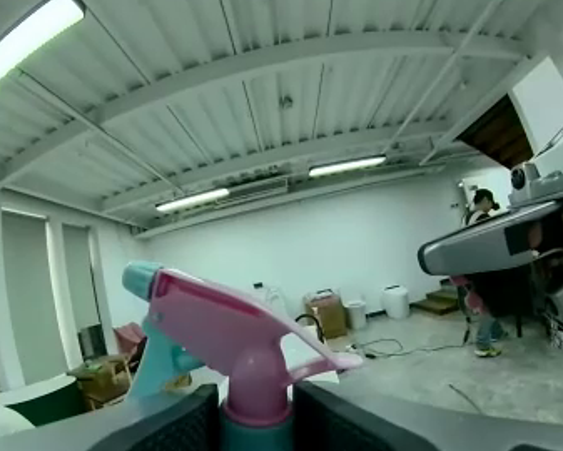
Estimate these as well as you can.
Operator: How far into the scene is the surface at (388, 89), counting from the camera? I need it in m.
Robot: 2.588 m
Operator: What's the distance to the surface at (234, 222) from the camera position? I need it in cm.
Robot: 463.8 cm
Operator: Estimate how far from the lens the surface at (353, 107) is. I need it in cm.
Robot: 284.8 cm
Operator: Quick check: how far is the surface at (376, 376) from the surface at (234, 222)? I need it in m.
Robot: 3.431 m
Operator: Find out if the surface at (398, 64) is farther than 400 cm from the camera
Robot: Nope
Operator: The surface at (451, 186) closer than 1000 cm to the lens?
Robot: Yep
